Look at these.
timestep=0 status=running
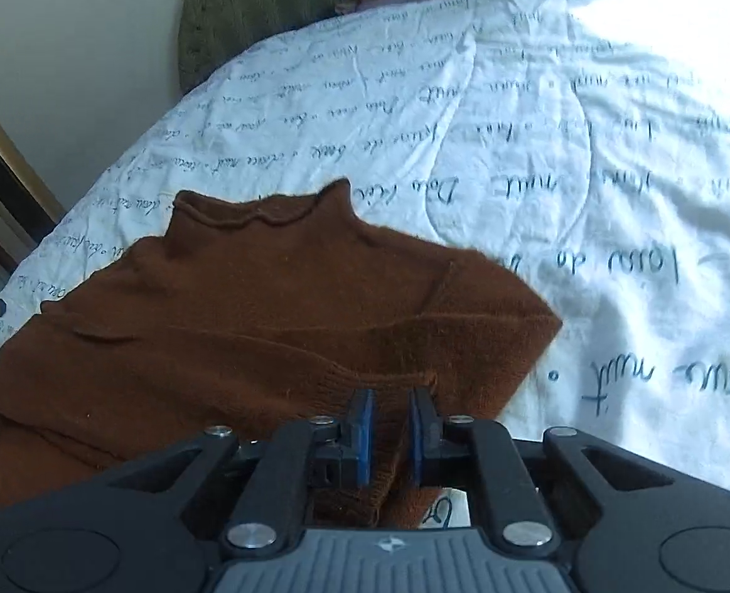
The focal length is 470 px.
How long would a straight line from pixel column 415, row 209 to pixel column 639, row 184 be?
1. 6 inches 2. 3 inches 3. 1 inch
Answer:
1.
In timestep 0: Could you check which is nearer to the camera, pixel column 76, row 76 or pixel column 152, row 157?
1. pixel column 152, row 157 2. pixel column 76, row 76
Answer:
1.
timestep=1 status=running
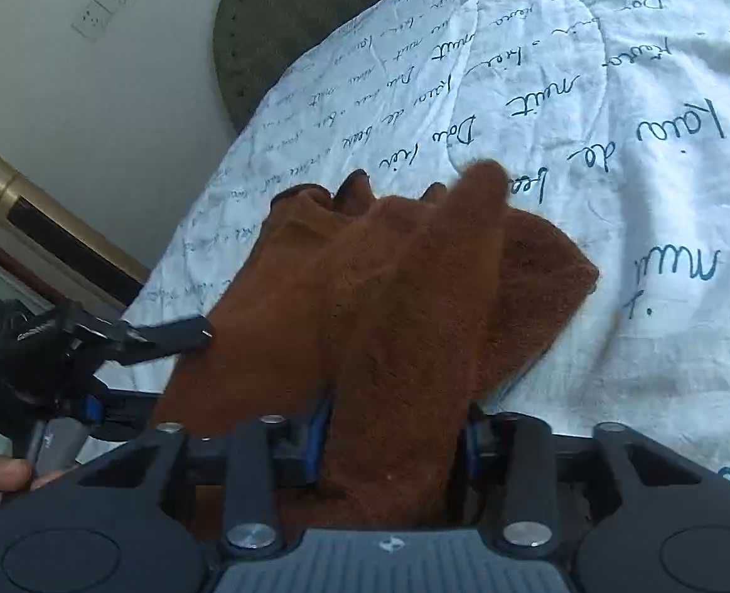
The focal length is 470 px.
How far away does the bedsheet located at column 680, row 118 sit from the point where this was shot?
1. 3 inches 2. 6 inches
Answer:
2.
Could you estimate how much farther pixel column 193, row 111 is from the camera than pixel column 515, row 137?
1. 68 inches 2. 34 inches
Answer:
2.
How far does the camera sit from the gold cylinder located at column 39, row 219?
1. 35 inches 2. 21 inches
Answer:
1.
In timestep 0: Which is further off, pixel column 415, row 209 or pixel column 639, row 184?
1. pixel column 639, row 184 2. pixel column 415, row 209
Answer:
2.
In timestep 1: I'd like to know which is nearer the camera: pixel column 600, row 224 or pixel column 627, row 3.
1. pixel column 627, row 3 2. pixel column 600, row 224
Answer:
2.
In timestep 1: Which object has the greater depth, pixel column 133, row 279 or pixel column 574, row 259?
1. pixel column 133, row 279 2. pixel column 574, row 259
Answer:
1.
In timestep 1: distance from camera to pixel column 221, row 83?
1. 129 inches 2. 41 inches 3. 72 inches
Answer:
2.
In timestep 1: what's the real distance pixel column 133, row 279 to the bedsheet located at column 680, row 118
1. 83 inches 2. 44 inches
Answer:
2.
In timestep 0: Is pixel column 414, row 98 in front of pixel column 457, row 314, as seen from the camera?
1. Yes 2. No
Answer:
2.
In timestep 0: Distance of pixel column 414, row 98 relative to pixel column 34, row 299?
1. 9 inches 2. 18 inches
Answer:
2.
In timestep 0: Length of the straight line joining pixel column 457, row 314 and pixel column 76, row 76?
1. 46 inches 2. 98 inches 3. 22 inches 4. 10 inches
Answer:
1.
